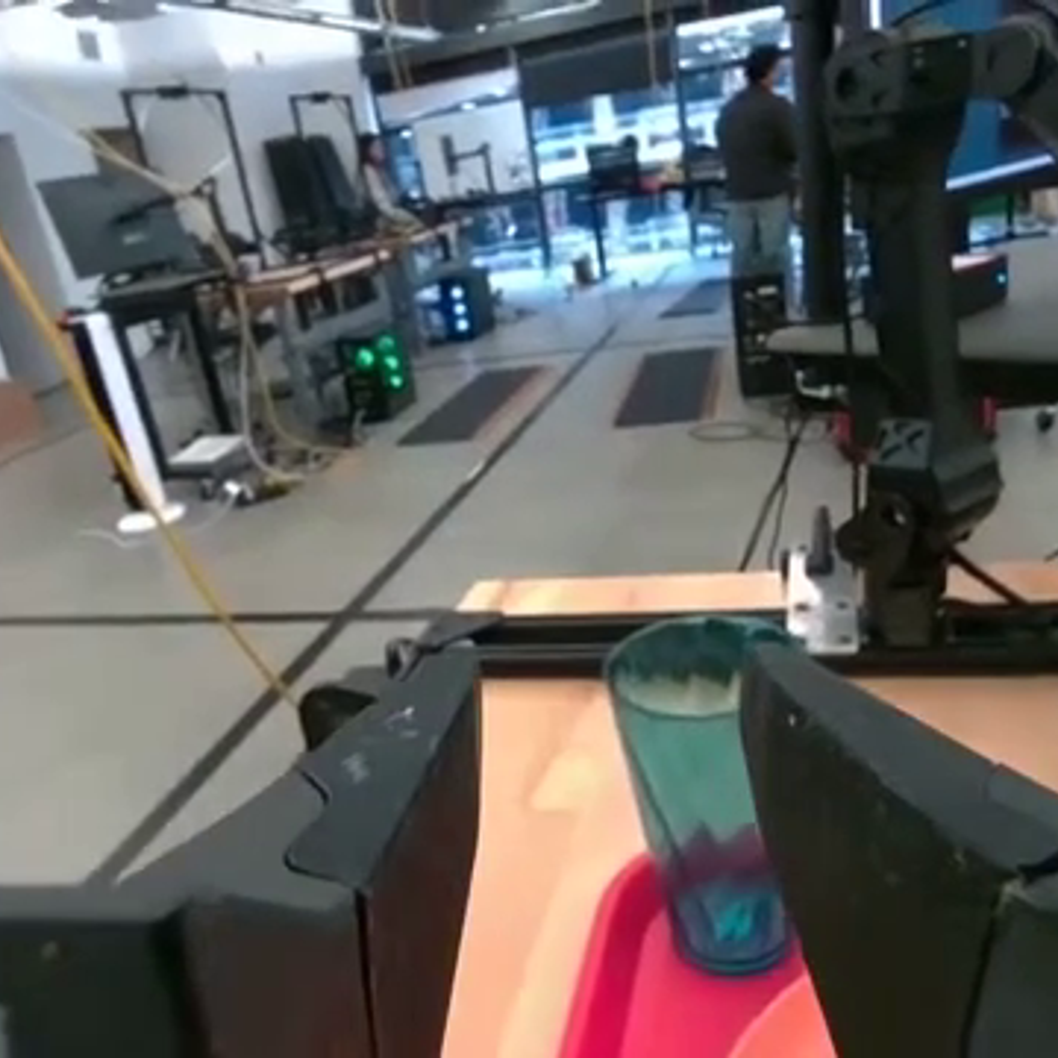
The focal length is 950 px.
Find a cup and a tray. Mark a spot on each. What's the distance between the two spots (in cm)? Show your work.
Cup: at (674, 665), depth ≈ 47.3 cm
Tray: at (653, 1012), depth ≈ 45.0 cm
Offset in the image plane ≈ 16.3 cm
Depth offset = 47.3 - 45.0 = 2.3 cm
Distance = √(offset in the image plane² + depth offset²) = √(16.3² + 2.3²) = 16.5 cm
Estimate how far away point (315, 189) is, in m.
5.440
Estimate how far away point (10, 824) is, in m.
2.284
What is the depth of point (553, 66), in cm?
585.8
